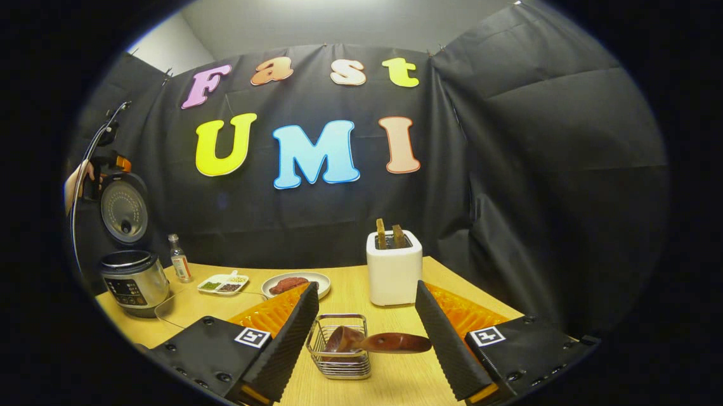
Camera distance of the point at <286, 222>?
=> 76.7 cm
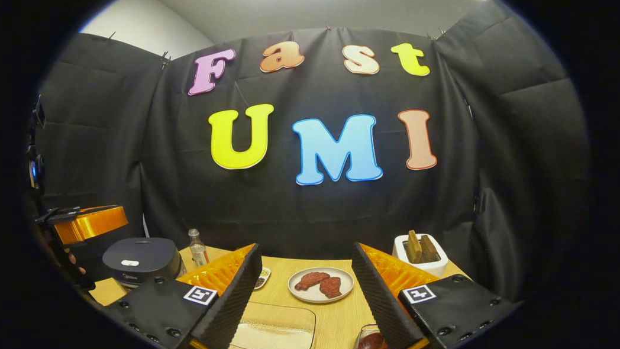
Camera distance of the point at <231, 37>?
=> 156.7 cm
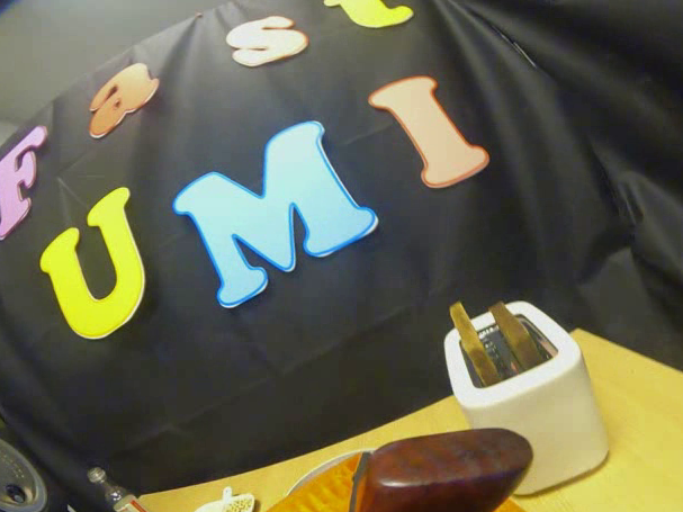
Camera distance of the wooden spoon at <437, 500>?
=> 4.8 cm
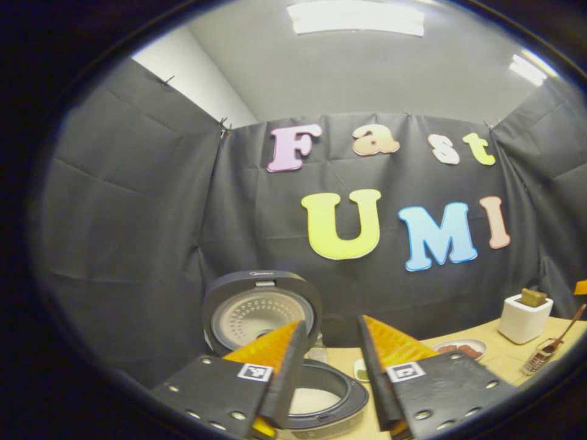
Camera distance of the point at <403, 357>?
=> 6.1 cm
